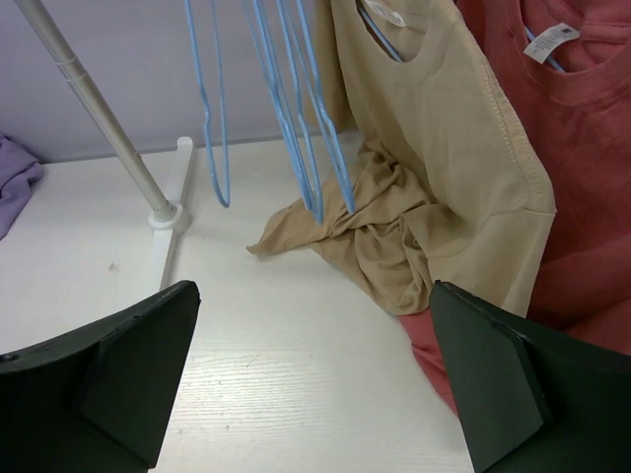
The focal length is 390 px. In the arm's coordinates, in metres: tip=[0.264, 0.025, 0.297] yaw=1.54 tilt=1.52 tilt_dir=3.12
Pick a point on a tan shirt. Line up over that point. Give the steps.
Tan shirt: pixel (444, 148)
Going straight down, the gripper lands at: (360, 440)
Error right in the picture ≈ 0.093 m
Error up in the picture ≈ 0.173 m
Picture right, in the arm's axes = (cos(yaw), sin(yaw)) = (cos(1.54), sin(1.54)) = (0.031, 1.000)
Picture up, in the arm's axes = (-sin(yaw), cos(yaw)) = (-1.000, 0.031)
Move = error right × picture right + error up × picture up = 0.093 × (0.031, 1.000) + 0.173 × (-1.000, 0.031) = (-0.170, 0.098) m
Goal = tip + move = (0.264, 0.025) + (-0.170, 0.098) = (0.094, 0.123) m
Length of the move = √((-0.170)² + 0.098²) = 0.196 m
Lined up before moving (within 0.02 m)? 0.196 ≥ 0.02, so no
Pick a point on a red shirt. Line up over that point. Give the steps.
Red shirt: pixel (572, 148)
Going straight down, the gripper lands at: (360, 440)
Error right in the picture ≈ 0.176 m
Error up in the picture ≈ 0.143 m
Picture right, in the arm's axes = (cos(yaw), sin(yaw)) = (cos(1.54), sin(1.54)) = (0.031, 1.000)
Picture up, in the arm's axes = (-sin(yaw), cos(yaw)) = (-1.000, 0.031)
Move = error right × picture right + error up × picture up = 0.176 × (0.031, 1.000) + 0.143 × (-1.000, 0.031) = (-0.138, 0.180) m
Goal = tip + move = (0.264, 0.025) + (-0.138, 0.180) = (0.126, 0.205) m
Length of the move = √((-0.138)² + 0.180²) = 0.227 m
Lined up before moving (within 0.02 m)? 0.227 ≥ 0.02, so no
